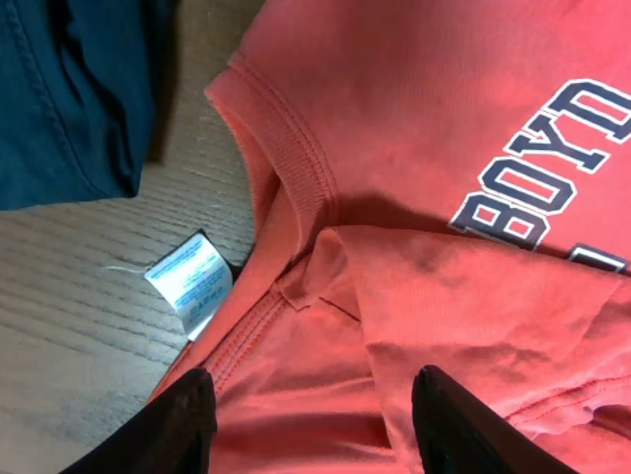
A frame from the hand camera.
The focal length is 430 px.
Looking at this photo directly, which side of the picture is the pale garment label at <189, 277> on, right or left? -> left
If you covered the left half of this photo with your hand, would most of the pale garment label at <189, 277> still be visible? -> no
